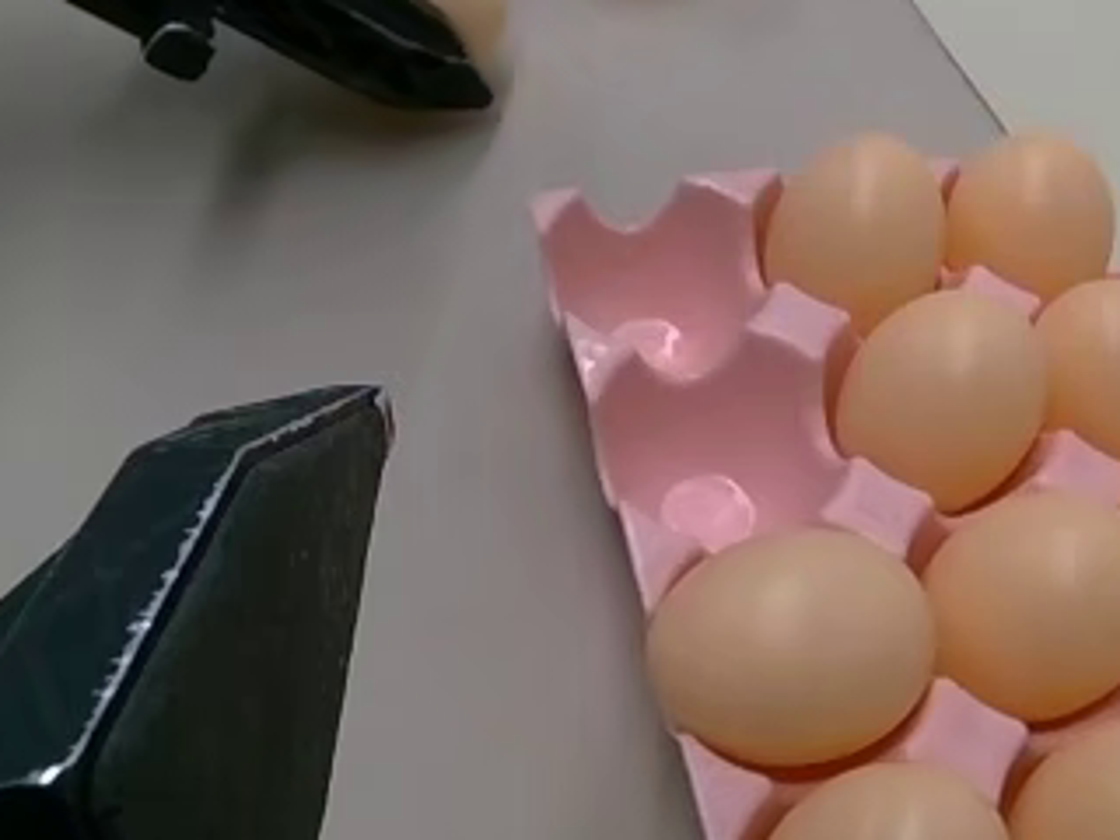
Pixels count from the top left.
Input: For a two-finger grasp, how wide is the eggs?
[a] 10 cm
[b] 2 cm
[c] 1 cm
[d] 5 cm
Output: d
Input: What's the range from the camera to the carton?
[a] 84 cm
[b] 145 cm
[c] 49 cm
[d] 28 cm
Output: d
